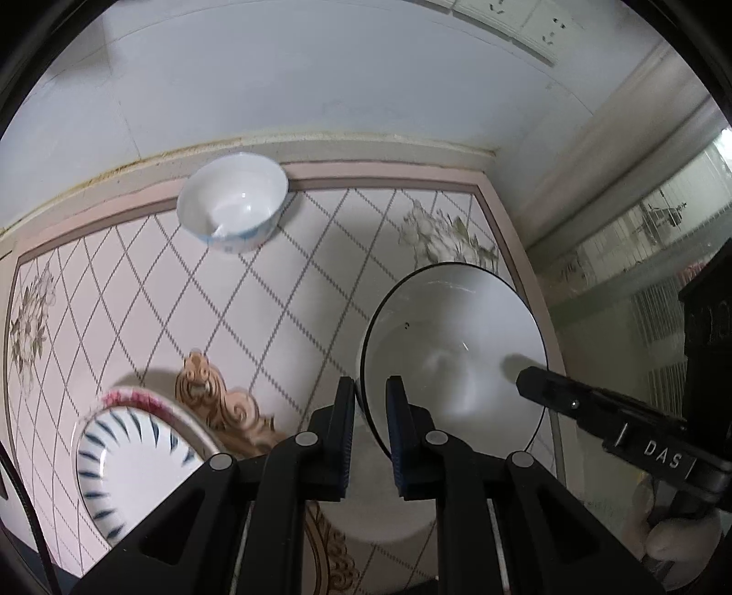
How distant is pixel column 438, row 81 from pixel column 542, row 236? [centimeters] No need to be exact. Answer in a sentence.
The real-world distance between pixel column 542, row 236 and pixel column 438, row 81 is approximately 33 centimetres.

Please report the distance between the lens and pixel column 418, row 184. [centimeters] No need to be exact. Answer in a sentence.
The camera's distance to pixel column 418, row 184 comes out to 39 centimetres.

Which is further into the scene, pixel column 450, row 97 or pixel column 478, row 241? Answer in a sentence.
Seen from the camera, of pixel column 450, row 97 and pixel column 478, row 241 the further one is pixel column 478, row 241.

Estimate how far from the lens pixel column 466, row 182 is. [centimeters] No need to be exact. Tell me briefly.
The depth of pixel column 466, row 182 is 42 centimetres.

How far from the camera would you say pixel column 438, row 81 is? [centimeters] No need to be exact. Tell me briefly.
Pixel column 438, row 81 sits 26 centimetres from the camera.

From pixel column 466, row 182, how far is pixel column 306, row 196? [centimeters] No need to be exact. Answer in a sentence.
As the crow flies, pixel column 466, row 182 to pixel column 306, row 196 is 27 centimetres.

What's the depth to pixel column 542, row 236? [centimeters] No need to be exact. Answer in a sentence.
From the viewpoint of this photo, pixel column 542, row 236 is 44 centimetres away.

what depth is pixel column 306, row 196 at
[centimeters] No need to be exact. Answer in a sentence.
Pixel column 306, row 196 appears at a camera distance of 34 centimetres.

